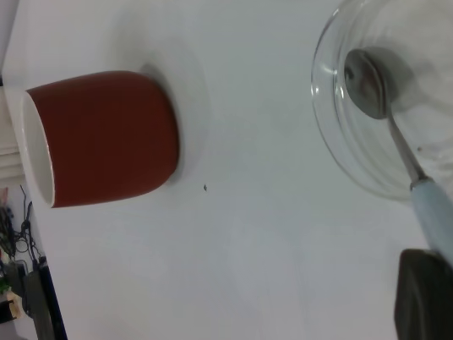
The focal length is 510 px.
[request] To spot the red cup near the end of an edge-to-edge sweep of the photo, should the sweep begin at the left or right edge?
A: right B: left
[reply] A
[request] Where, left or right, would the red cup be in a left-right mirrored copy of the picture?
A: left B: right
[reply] B
